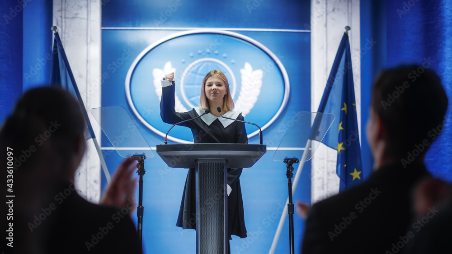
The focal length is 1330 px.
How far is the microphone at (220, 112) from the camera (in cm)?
897.1
